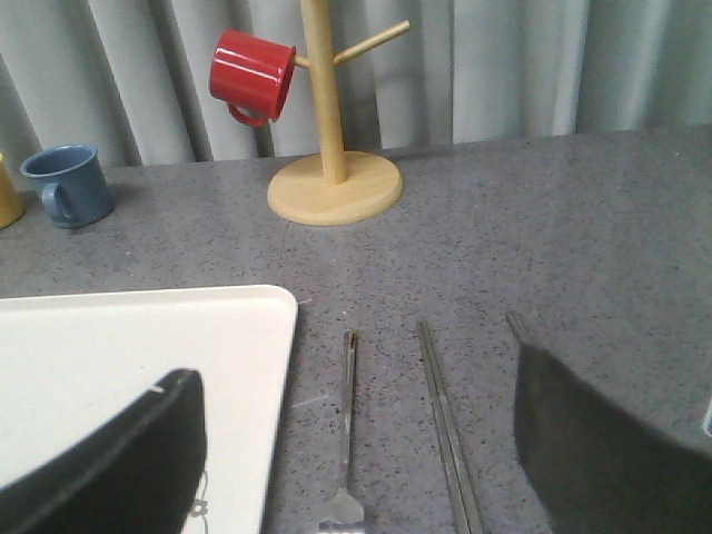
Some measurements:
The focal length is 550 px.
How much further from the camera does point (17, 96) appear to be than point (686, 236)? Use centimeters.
20 cm
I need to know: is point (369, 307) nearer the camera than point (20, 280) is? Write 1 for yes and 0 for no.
1
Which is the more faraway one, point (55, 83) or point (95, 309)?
point (55, 83)
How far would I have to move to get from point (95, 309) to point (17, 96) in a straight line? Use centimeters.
37 cm
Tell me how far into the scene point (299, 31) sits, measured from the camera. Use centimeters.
61 cm
